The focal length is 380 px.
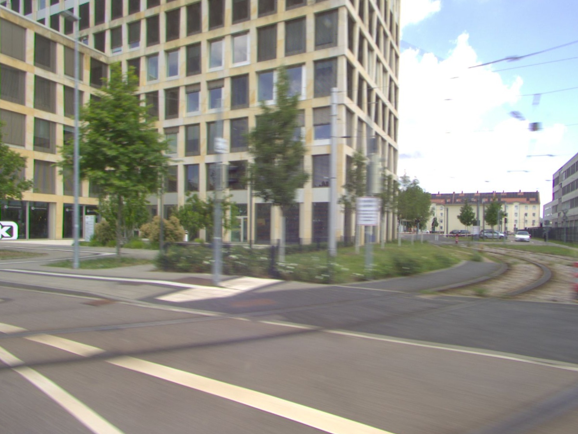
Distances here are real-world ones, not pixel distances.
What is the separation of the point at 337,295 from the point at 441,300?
2186 millimetres

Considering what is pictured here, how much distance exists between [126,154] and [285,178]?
22.2 feet

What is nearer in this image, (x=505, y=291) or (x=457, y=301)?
(x=457, y=301)

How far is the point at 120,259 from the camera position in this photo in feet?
50.9

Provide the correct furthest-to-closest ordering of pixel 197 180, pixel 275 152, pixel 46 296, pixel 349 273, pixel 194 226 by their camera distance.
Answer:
pixel 197 180, pixel 194 226, pixel 275 152, pixel 349 273, pixel 46 296

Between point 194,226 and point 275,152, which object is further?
point 194,226

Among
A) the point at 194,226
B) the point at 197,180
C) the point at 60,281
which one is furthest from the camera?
the point at 197,180

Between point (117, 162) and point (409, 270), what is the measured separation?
12812 mm

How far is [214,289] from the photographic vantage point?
8438 millimetres

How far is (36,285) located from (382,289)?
8.03 metres

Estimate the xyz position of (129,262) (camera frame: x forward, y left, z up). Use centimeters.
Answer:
(1438, 589, -164)

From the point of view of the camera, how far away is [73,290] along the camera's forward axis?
8382 millimetres

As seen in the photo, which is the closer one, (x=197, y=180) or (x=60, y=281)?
(x=60, y=281)

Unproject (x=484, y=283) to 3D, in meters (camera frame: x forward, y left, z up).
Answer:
(10.99, -5.77, -1.86)

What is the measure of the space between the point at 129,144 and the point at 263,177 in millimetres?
7107

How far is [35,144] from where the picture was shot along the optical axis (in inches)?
1439

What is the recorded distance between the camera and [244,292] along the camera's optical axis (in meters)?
8.11

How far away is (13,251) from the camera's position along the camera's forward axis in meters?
19.2

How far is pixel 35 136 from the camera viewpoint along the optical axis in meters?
36.4

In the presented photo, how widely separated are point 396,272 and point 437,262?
3088 millimetres

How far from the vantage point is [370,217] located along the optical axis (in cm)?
1098

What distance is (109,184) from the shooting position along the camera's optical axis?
15199mm

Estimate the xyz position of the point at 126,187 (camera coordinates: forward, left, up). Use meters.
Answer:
(15.39, 6.36, 1.12)
